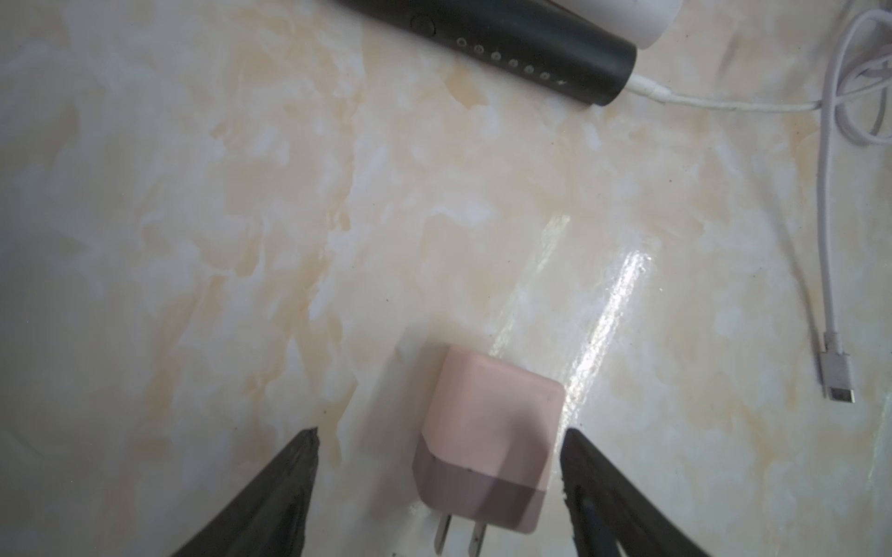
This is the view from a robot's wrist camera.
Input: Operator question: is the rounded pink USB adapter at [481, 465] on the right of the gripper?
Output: Yes
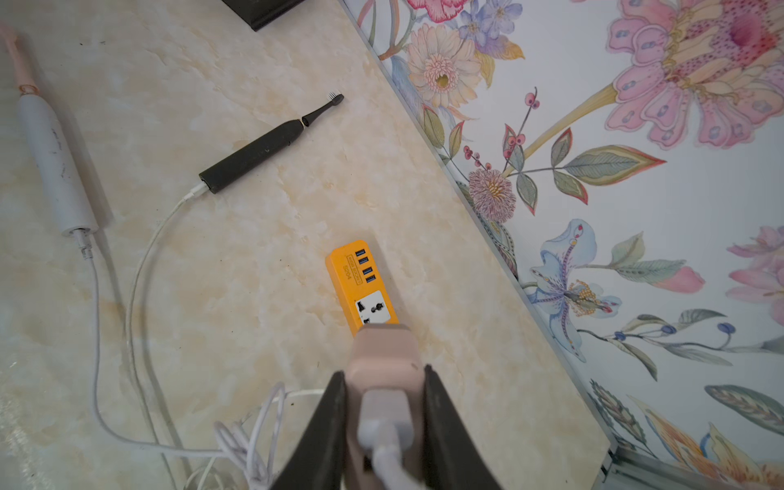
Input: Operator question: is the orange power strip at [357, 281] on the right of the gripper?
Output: No
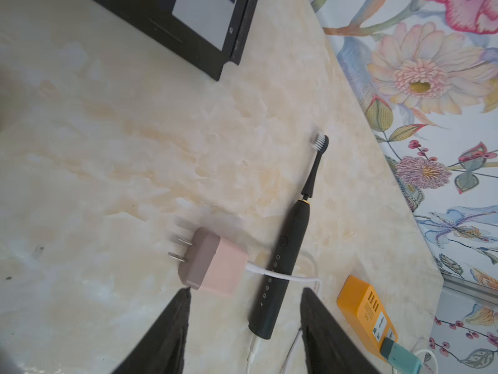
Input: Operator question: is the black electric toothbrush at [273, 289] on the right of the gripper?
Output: Yes
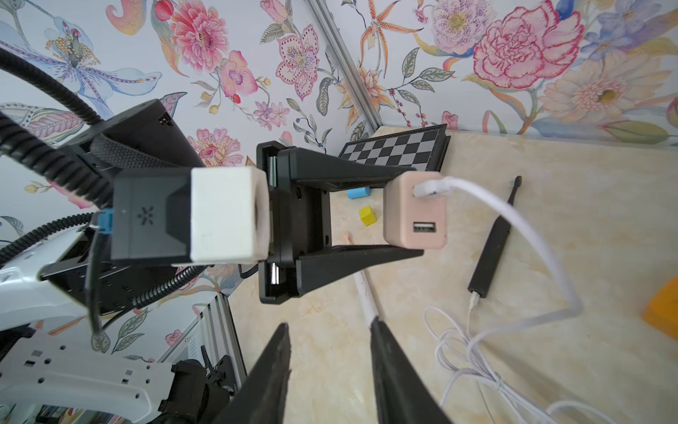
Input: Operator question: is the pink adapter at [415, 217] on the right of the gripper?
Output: Yes
